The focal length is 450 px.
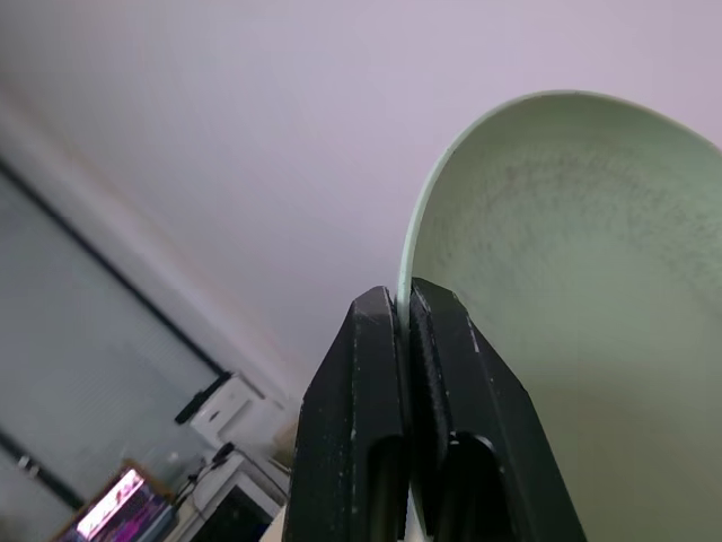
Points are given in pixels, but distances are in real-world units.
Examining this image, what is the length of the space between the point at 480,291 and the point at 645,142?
0.092m

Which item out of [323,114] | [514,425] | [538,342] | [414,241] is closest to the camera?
[514,425]

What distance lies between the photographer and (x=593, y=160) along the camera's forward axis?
0.511 feet

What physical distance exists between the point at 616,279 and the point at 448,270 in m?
0.076

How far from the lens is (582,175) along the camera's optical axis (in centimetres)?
15.5

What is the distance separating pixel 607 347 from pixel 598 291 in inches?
0.75

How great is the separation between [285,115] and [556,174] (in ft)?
2.531

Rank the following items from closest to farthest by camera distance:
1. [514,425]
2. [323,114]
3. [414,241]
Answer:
[514,425] → [414,241] → [323,114]

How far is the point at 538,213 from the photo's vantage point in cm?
14.5

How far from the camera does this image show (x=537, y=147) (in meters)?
0.143

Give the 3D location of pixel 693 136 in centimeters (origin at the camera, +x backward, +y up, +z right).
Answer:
(-16.1, 4.9, 12.3)

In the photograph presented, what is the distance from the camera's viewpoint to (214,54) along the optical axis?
84.0cm

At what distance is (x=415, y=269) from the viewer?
105mm

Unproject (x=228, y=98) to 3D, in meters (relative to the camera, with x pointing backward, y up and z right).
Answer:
(-0.887, 0.344, -0.254)

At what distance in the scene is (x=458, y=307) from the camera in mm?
79

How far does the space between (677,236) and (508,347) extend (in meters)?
0.097

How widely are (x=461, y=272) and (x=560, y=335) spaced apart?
0.041m

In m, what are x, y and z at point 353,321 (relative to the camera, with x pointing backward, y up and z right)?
(-0.077, -0.009, 0.000)

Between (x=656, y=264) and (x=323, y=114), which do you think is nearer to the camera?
(x=656, y=264)

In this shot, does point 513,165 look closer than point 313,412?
No

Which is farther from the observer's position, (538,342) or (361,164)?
(361,164)

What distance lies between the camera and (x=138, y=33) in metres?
0.892

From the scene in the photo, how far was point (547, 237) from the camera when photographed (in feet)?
0.479
